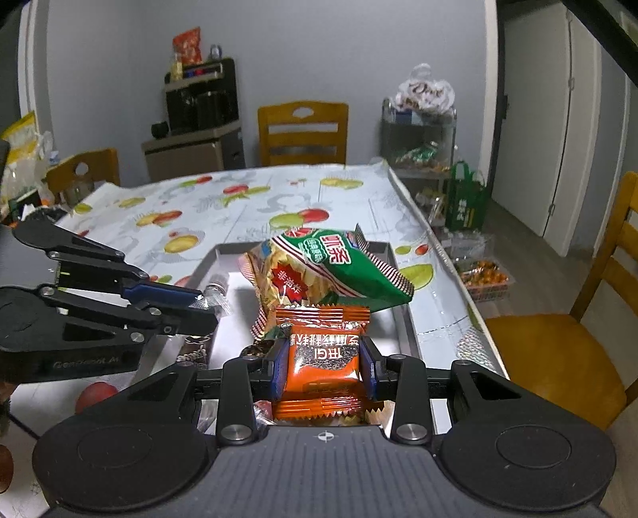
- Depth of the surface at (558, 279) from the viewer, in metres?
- Approx. 1.48 m.
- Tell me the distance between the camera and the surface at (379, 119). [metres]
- Approx. 1.34 m.
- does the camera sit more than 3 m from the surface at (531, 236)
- No.
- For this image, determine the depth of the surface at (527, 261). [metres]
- Approx. 1.66 m.
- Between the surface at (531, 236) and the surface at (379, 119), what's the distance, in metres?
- Approx. 1.56 m.
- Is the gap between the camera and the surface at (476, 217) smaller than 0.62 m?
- No.
